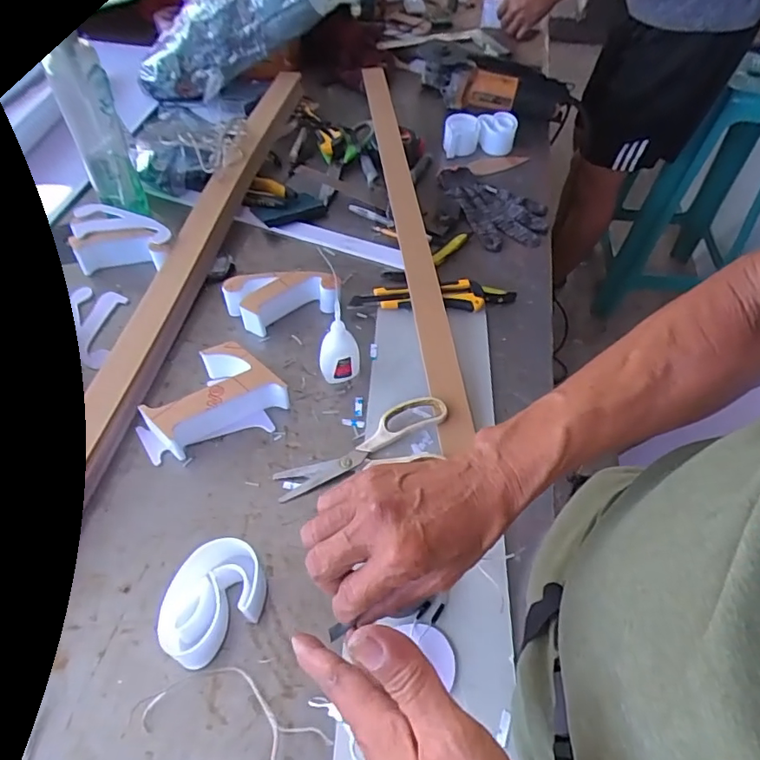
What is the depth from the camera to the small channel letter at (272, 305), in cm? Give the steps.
Edge pixels: (223, 300), (336, 293)
Physical size across the line of sight ≈ 14.0 cm
Size in pixels = √((336 − 223)² + (300 − 293)²) = 113 px
Focal length ≈ 530 px
Distance from the camera = focal length × physical size ÷ size in pixels = 530 × 14.0 ÷ 113 = 65.7 cm
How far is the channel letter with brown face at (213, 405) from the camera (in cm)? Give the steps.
Edge pixels: (136, 434), (286, 385)
Physical size across the line of sight ≈ 16.6 cm
Size in pixels = √((286 − 136)² + (434 − 385)²) = 158 px
Distance from the camera = focal length × physical size ÷ size in pixels = 530 × 16.6 ÷ 158 = 55.7 cm
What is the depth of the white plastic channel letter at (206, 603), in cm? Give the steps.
Edge pixels: (159, 644), (257, 557)
Physical size across the line of sight ≈ 10.9 cm
Size in pixels = √((257 − 159)² + (644 − 557)²) = 131 px
Distance from the camera = focal length × physical size ÷ size in pixels = 530 × 10.9 ÷ 131 = 44.1 cm
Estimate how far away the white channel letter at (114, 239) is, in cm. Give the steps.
Edge pixels: (69, 238), (171, 238)
Physical size across the line of sight ≈ 13.5 cm
Size in pixels = 171 − 69 = 102 px
Distance from the camera = focal length × physical size ÷ size in pixels = 530 × 13.5 ÷ 102 = 70.1 cm
